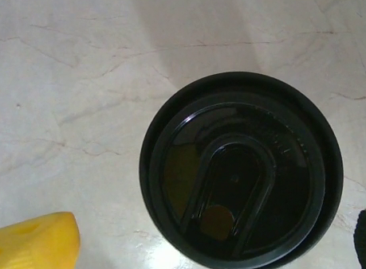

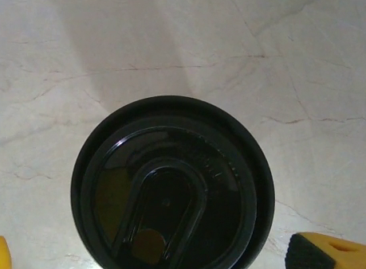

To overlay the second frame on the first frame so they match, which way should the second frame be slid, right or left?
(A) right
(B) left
A

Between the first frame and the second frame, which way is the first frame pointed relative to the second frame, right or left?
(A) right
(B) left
B

